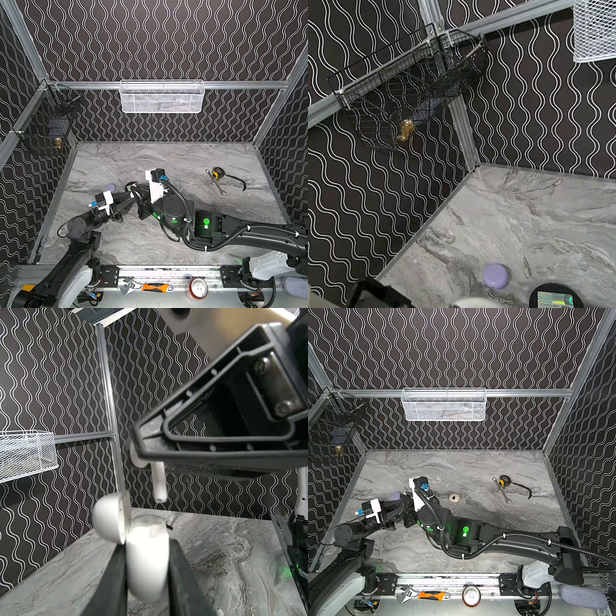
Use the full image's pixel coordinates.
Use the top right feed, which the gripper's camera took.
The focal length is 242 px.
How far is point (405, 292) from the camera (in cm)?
56.0
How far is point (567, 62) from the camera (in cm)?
55.5
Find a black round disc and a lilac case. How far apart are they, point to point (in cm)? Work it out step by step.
Black round disc: at (557, 307), depth ≈ 40.5 cm
Lilac case: at (497, 275), depth ≈ 49.3 cm
Difference across the image ≈ 7.7 cm
Depth difference = 49.3 - 40.5 = 8.8 cm
Distance = √(difference across the image² + depth difference²) = √(7.7² + 8.8²) = 11.7 cm
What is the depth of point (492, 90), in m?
0.71
